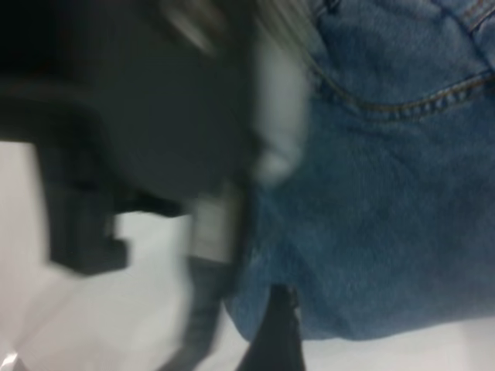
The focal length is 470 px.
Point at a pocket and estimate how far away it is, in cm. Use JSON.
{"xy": [397, 59], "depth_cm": 26.1}
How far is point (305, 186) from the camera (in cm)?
27.1
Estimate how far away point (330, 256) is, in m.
0.258
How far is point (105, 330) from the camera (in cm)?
40.9
